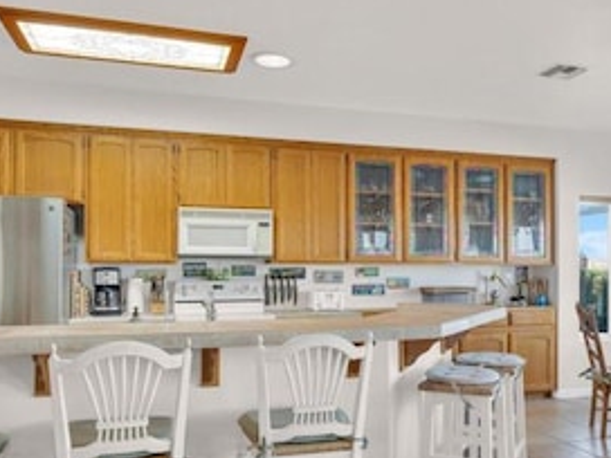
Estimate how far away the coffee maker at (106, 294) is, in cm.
504.7
